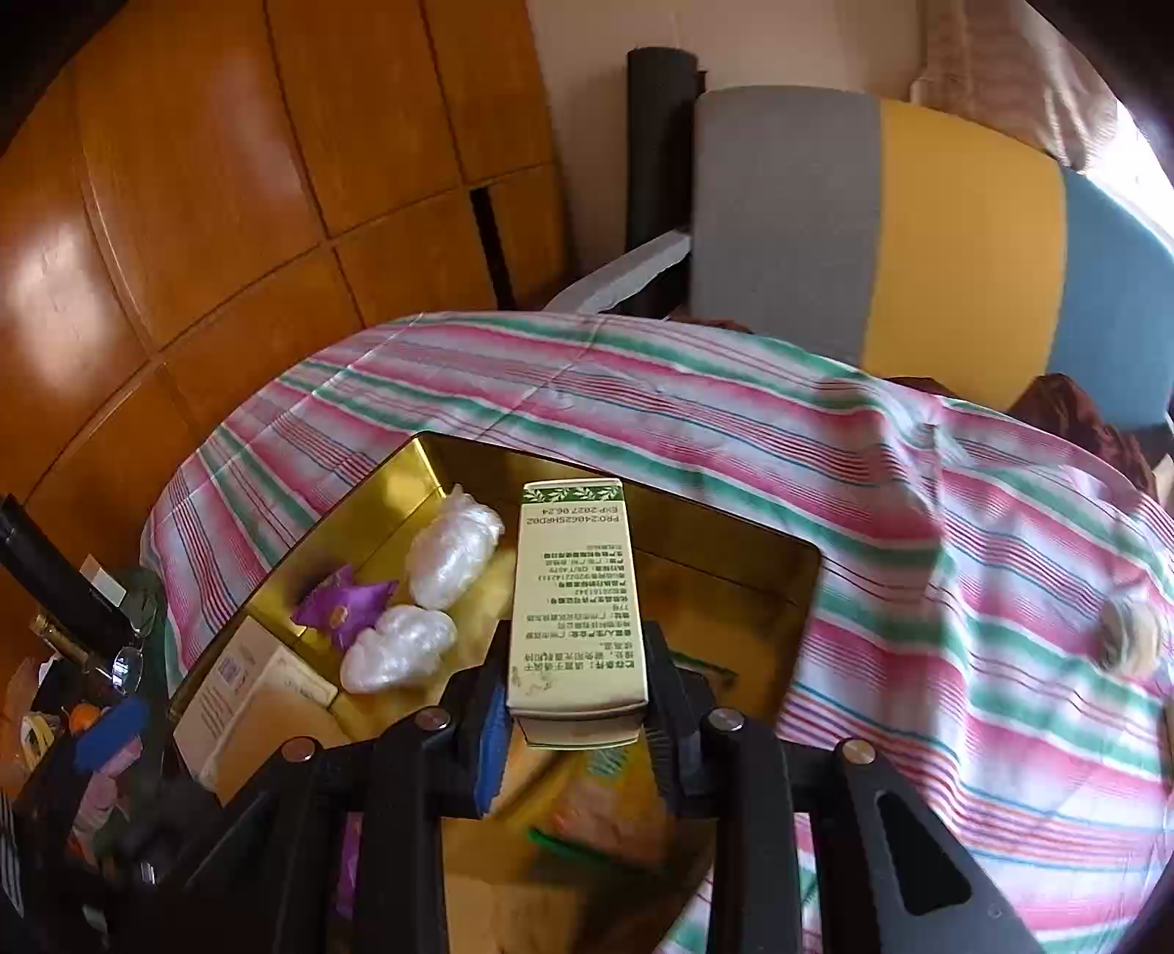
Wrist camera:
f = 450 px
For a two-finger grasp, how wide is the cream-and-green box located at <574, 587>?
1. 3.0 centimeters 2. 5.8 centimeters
1
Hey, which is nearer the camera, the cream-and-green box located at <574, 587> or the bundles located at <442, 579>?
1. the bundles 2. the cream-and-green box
2
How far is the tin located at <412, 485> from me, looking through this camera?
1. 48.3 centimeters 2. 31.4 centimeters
2
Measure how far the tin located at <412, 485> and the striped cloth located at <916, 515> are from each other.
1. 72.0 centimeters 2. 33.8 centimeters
2
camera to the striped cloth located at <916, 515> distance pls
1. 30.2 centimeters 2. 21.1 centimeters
2
